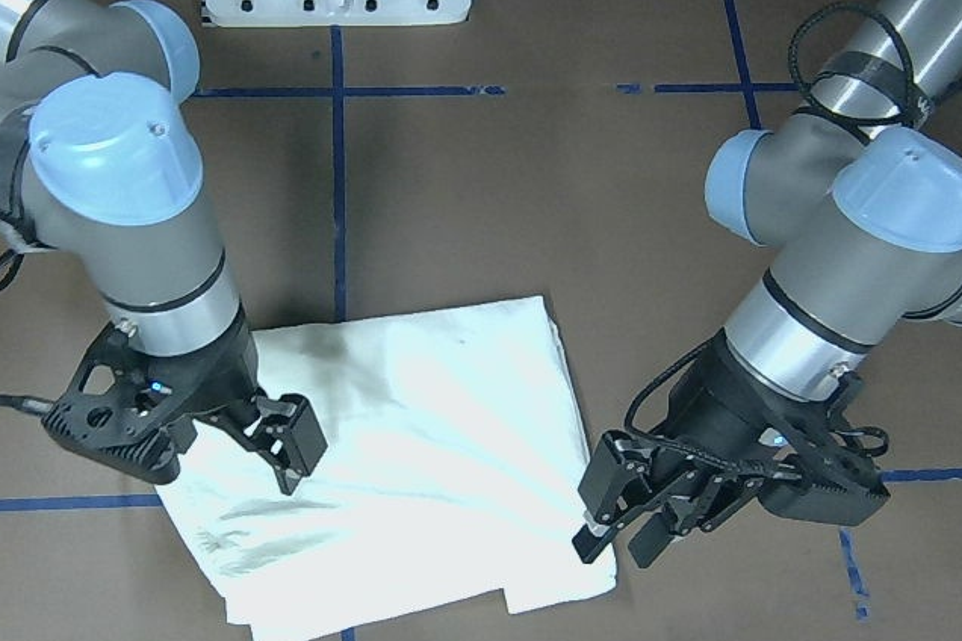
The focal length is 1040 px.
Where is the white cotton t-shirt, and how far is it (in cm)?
(456, 440), 82.3 cm
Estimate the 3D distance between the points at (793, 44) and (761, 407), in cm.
57.8
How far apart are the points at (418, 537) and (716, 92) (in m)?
0.536
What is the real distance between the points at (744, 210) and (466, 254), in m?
0.270
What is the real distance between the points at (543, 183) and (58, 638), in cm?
56.6
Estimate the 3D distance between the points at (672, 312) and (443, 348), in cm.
21.4
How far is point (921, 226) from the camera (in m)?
0.546
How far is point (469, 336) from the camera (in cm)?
86.6
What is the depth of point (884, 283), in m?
0.565
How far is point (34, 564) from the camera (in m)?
0.797
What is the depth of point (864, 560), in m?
0.831
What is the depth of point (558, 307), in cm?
91.2
